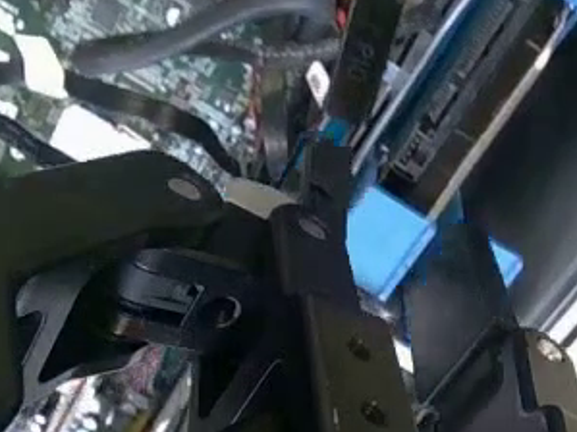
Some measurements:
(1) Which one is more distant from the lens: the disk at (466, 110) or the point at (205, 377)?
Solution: That's the disk at (466, 110).
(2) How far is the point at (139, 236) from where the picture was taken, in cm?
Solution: 9.9 centimeters.
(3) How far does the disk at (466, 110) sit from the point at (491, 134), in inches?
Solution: ~0.4 inches
